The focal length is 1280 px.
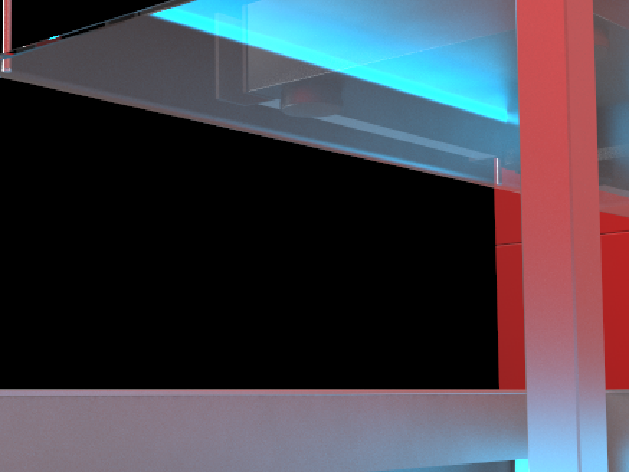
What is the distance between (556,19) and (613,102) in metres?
0.56

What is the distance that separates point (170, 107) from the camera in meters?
1.08

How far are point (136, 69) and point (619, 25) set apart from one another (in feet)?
1.16

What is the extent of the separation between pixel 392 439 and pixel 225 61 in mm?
1585

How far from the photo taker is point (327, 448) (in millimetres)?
2279

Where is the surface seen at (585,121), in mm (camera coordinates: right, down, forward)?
(116, -49, 547)

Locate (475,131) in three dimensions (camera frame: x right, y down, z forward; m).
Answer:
(0.15, -0.10, 1.19)

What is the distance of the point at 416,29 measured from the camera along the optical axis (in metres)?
0.87

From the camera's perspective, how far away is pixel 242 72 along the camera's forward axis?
0.97 m

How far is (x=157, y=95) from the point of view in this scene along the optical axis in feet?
3.42

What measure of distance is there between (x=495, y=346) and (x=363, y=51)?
3.37 meters

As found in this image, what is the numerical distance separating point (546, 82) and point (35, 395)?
1382mm

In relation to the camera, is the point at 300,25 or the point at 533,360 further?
the point at 300,25

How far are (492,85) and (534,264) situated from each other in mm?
503

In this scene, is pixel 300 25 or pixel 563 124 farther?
pixel 300 25

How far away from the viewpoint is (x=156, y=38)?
882 mm

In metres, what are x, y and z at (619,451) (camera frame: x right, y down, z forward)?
(0.73, 0.52, 3.04)

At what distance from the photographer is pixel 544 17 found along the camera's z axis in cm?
55

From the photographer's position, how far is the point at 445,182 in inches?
160

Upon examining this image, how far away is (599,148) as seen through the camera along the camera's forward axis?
1.28 metres
